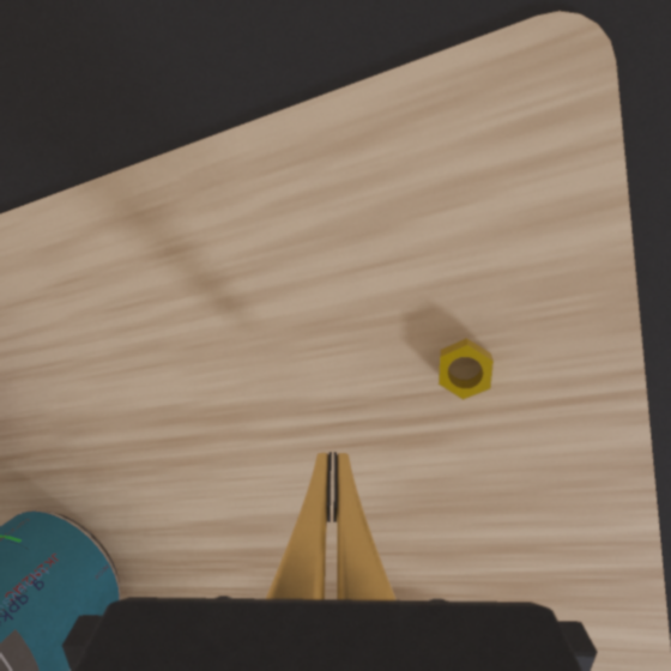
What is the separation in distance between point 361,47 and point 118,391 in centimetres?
16.0

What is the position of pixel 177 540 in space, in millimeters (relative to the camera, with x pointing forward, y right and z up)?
(195, -74, -96)

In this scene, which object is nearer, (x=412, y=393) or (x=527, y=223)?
(x=527, y=223)

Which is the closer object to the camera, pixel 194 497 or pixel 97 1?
pixel 97 1

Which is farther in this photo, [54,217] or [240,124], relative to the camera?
[54,217]

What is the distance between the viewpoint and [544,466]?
0.141 meters

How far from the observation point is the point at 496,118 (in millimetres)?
118

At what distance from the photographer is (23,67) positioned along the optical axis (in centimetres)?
15.4

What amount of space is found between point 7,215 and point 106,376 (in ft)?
0.250

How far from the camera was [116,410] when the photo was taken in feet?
0.601

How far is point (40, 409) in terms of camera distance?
195 mm

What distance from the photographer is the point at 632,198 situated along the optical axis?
11.7cm

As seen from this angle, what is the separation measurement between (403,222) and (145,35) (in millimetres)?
107

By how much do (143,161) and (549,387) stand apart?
0.529ft

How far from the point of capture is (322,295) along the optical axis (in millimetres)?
145

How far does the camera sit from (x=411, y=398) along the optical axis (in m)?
0.147

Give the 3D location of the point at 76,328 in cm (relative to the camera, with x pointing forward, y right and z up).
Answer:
(17.7, -11.0, 0.3)
